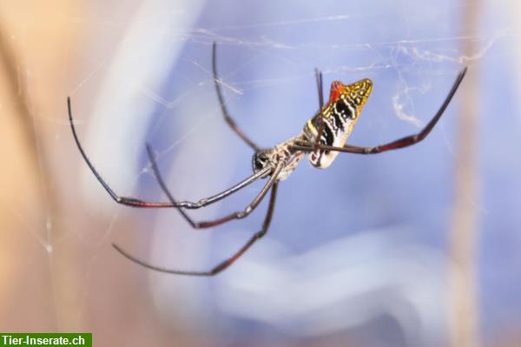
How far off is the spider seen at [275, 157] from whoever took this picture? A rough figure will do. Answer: 0.18 m
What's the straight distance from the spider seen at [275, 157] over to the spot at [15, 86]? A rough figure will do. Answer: 0.07 m
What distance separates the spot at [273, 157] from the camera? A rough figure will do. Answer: 0.18 m
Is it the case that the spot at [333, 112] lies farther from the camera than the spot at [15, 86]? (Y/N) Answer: N
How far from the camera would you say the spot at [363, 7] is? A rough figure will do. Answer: 0.23 m
